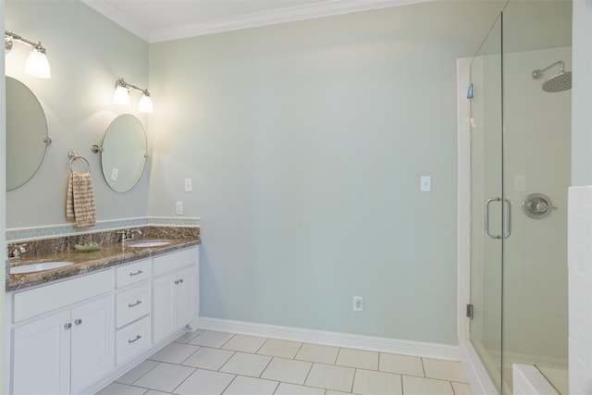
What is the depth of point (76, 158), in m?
2.21
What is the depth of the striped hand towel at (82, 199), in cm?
221.9
